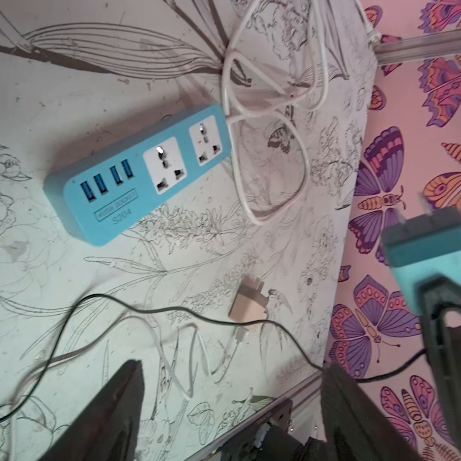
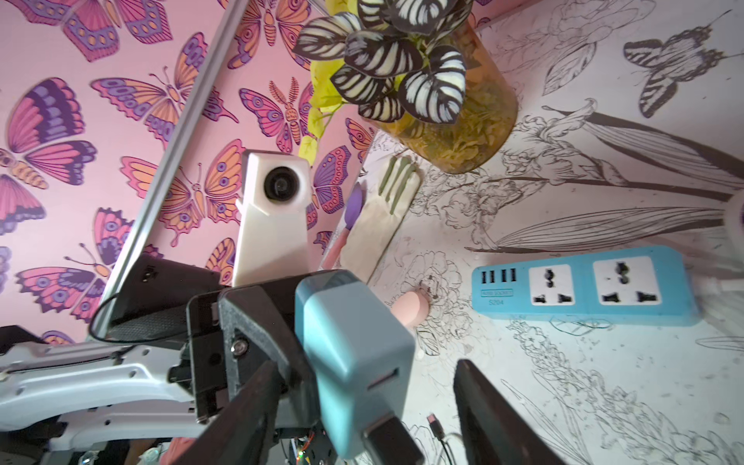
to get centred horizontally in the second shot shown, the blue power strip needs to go left.
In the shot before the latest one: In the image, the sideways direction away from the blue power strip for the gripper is right.
